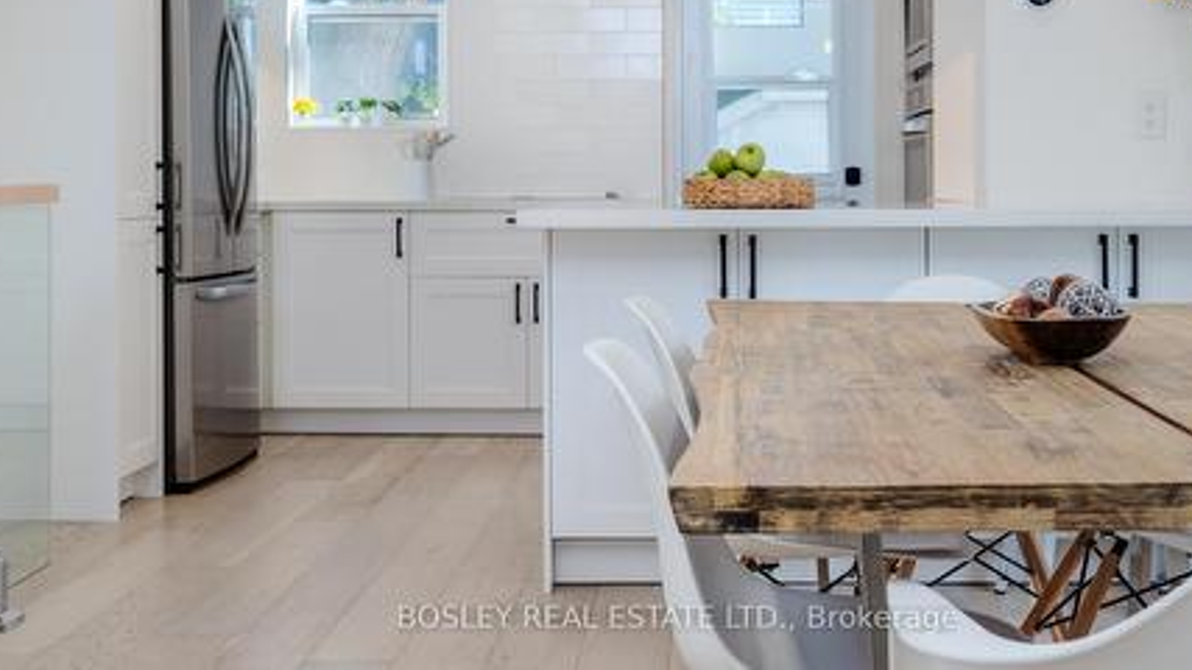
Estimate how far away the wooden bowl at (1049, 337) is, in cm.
172.4
